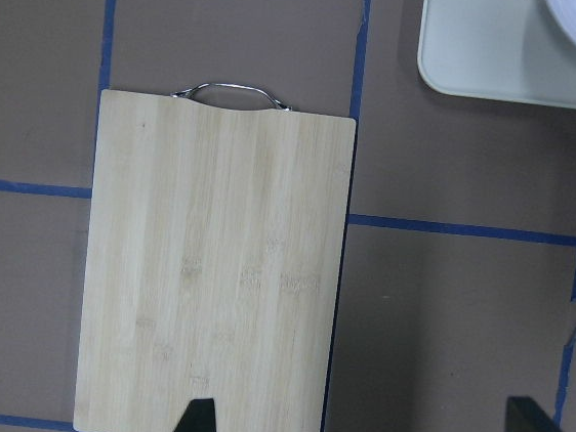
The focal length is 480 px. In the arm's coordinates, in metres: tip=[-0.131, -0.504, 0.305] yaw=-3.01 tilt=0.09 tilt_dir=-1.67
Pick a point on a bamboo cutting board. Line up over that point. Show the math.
Bamboo cutting board: at (219, 203)
Spot straight below the gripper: (328, 291)
Error right in the picture ≈ -0.102 m
Error up in the picture ≈ 0.087 m
Picture right, in the arm's axes = (cos(yaw), sin(yaw)) = (cos(-3.01), sin(-3.01)) = (-0.991, -0.131)
Picture up, in the arm's axes = (-sin(yaw), cos(yaw)) = (0.131, -0.991)
Move = error right × picture right + error up × picture up = -0.102 × (-0.991, -0.131) + 0.087 × (0.131, -0.991) = (0.112, -0.073) m
Target = tip + move = (-0.131, -0.504) + (0.112, -0.073) = (-0.019, -0.577) m
Distance to move = √(0.112² + (-0.073)²) = 0.134 m
Lined up before moving (within 0.02 m)? 0.134 ≥ 0.02, so no
